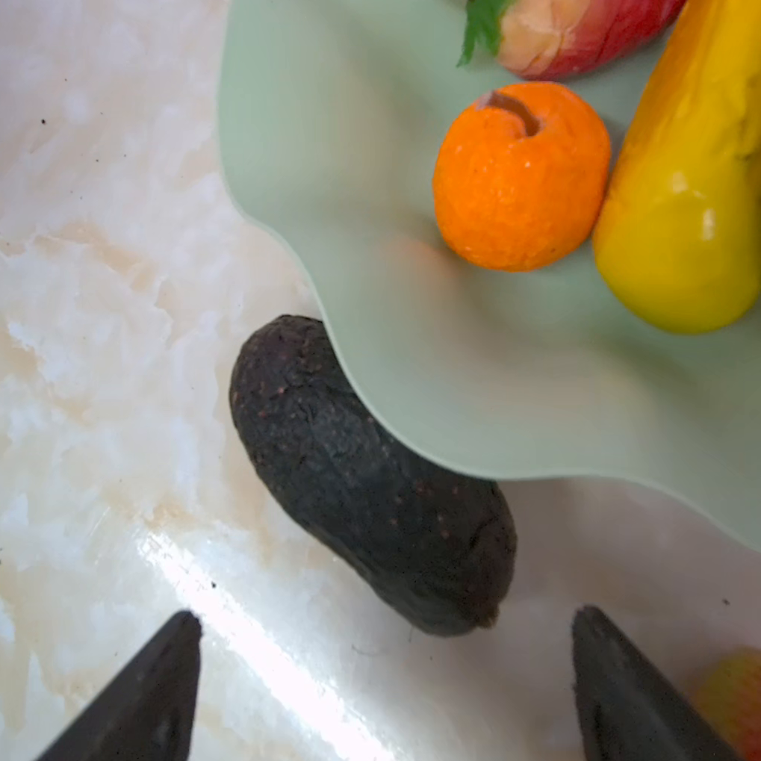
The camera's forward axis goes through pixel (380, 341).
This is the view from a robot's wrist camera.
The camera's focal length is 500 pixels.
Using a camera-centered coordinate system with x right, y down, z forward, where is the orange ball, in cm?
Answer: (3.6, -4.5, 12.7)
